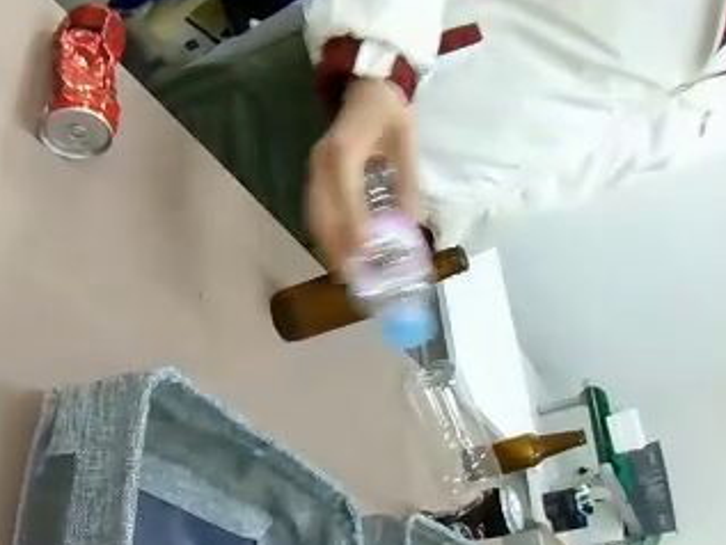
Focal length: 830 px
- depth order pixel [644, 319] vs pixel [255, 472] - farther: pixel [644, 319]
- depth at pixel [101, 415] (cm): 42.2
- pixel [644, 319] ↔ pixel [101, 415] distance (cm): 326.7
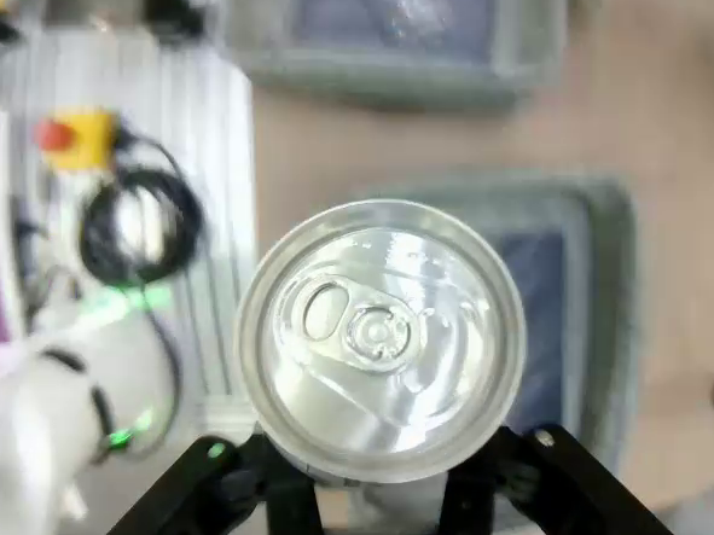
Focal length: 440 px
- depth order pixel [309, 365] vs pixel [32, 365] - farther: pixel [32, 365]
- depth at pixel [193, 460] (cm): 9.4
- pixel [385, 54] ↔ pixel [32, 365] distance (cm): 40.2
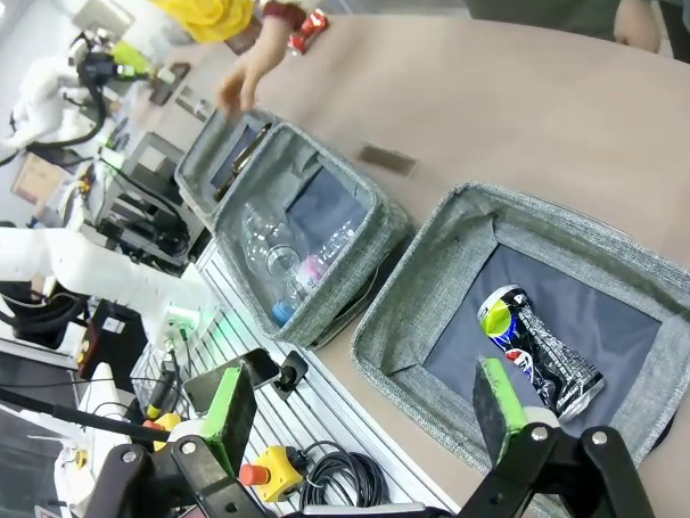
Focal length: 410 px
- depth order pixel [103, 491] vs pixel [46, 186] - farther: pixel [46, 186]
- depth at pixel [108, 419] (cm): 54.9
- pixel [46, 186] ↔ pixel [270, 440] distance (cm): 281.4
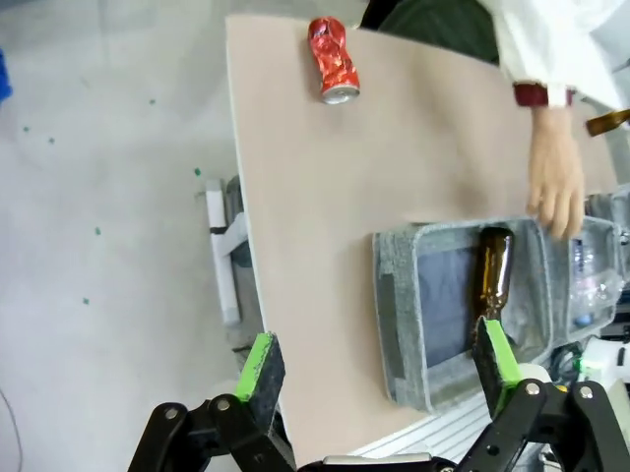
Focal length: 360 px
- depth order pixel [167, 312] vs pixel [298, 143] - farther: pixel [167, 312]
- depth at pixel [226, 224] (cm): 120.5
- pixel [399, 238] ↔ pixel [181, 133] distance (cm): 105.8
